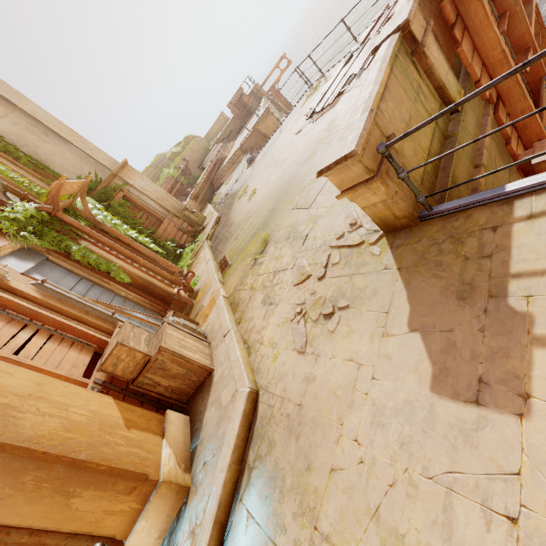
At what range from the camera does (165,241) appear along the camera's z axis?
41.8ft

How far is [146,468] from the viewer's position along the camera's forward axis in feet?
10.6

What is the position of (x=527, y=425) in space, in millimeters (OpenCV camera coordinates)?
(1465, 876, 1570)

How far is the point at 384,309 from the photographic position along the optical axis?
2.77 metres

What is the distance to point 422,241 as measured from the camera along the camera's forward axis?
9.40ft

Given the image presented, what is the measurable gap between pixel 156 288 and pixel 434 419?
751 centimetres

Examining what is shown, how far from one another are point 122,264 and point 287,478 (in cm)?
668

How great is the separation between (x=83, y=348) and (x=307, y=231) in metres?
4.51

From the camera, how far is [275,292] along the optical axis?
4723 mm

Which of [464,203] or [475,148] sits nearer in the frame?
[464,203]

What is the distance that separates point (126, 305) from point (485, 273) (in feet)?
24.1

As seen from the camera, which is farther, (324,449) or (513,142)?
(513,142)

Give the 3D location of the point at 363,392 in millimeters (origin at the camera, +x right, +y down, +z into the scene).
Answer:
(813, 1075, 2465)

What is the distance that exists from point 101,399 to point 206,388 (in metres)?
1.44

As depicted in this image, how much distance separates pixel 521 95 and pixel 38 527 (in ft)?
28.5

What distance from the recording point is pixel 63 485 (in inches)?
109

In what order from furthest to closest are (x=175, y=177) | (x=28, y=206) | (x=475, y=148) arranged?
(x=175, y=177)
(x=28, y=206)
(x=475, y=148)

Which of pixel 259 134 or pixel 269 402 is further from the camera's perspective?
pixel 259 134

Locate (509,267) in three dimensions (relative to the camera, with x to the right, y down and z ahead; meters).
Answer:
(1.81, -0.04, 2.09)

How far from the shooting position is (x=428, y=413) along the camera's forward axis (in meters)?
1.98

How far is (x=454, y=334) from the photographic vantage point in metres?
2.13

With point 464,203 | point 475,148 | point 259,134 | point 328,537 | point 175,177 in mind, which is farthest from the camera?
point 175,177

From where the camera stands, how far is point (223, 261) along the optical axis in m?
8.07
